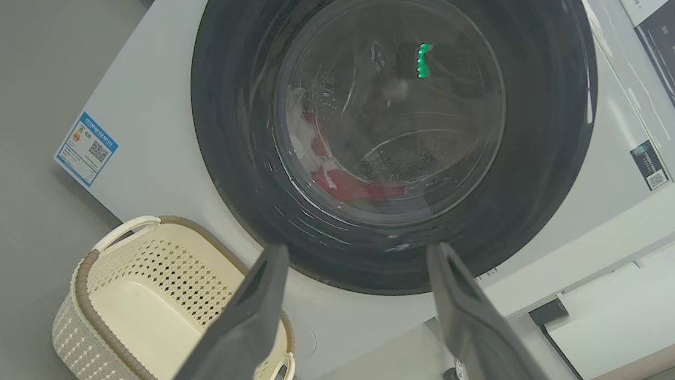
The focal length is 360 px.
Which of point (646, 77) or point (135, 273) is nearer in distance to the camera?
point (646, 77)

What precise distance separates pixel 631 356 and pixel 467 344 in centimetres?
409.8

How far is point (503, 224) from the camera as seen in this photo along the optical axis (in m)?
0.43

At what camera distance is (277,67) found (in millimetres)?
466

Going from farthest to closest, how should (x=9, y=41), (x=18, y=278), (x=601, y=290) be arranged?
(x=601, y=290) > (x=9, y=41) > (x=18, y=278)

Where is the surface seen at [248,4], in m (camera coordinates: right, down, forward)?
(-0.097, -0.204, 0.410)

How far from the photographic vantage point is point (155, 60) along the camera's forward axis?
47.6 centimetres

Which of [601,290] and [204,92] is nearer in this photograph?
[204,92]

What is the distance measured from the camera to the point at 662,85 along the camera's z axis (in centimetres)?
37.9

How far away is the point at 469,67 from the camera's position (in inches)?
16.98

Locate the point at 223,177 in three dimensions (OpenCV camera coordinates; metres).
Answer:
(-0.149, -0.014, 0.475)

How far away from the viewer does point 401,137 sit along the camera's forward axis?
1.602 ft

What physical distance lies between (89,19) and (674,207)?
1619mm

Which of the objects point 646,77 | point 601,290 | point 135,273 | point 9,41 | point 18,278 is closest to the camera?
point 646,77

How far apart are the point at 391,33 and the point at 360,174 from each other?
18.6 centimetres

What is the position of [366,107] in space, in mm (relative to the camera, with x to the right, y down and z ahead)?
(39, -109, 485)

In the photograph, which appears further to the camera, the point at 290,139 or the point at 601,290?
the point at 601,290

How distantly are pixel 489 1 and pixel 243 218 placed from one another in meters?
0.39

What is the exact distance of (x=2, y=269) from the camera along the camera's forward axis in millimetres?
449

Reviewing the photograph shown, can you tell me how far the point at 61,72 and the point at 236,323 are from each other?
87.3cm

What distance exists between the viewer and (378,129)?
49.3 centimetres

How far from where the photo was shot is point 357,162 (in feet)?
1.69

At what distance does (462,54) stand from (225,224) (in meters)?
0.40
